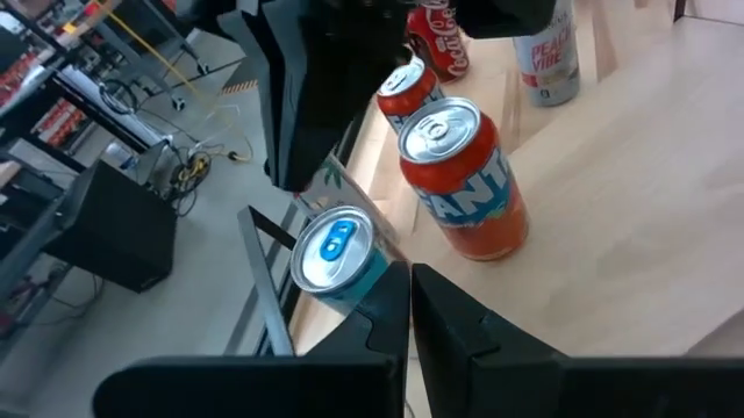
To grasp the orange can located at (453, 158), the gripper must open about 5.9 cm.
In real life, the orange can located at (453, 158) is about 12.2 cm long.
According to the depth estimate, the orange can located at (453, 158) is 21.5 cm from the camera.
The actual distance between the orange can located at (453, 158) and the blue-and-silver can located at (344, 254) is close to 8.4 cm.
